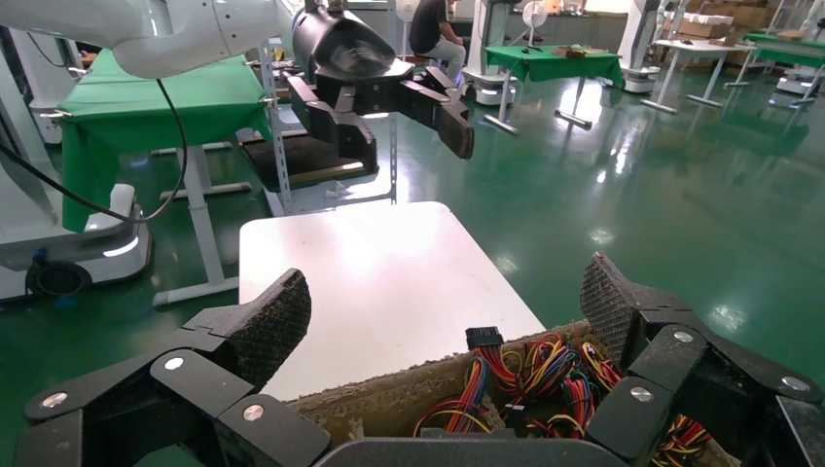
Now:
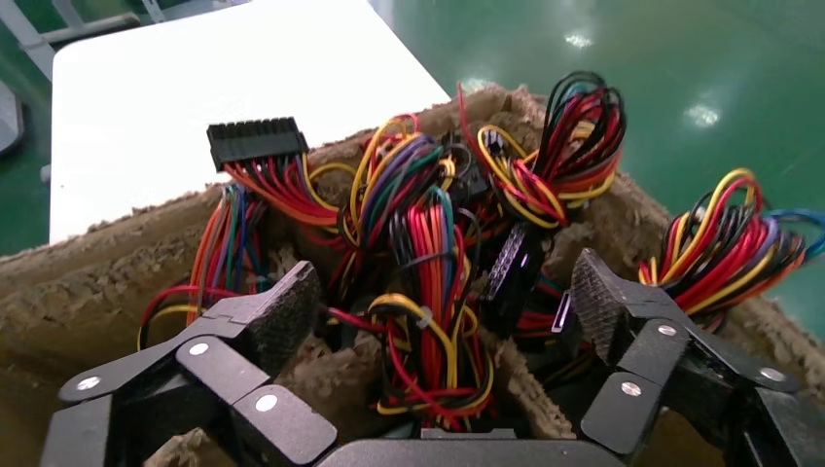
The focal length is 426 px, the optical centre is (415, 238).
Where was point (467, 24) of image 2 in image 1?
[512, 225]
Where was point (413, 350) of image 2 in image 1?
hidden
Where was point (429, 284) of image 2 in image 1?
[579, 412]
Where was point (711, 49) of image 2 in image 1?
[720, 270]
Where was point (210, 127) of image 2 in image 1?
[468, 329]
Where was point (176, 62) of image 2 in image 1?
[324, 244]
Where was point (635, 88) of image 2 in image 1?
hidden
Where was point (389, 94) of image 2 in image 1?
[478, 290]
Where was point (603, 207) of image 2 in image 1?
hidden
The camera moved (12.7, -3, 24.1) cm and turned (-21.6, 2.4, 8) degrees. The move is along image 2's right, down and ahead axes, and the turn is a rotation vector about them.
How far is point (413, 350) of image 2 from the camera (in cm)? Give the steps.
In image 1: hidden, so can't triangulate
Depth ~ 15.5 cm
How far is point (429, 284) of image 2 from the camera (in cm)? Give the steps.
In image 1: (579, 412)
Lens distortion: small
With the camera's turn undone = (579, 412) rotated by (21.6, -2.4, -8) degrees = (559, 221)
Disparity in x = 559 - 429 = 130 px
Pixels from centre = 559 - 415 = 144 px
Depth = (focal length * move right - pixels from centre * move ahead) / disparity = (426 * 12.7 - 144 * 24.1) / 130 = (5410.2 - 3470.4) / 130 = 1939.8 / 130 = 14.9 cm
